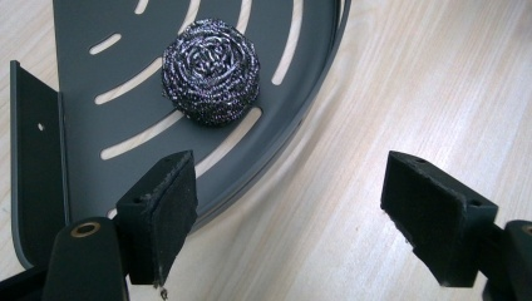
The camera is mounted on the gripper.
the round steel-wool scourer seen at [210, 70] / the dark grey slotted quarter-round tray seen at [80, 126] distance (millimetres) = 105
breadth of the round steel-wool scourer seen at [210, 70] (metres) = 0.056
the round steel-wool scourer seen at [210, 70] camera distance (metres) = 0.149
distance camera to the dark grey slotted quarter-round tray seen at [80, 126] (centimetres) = 18.4
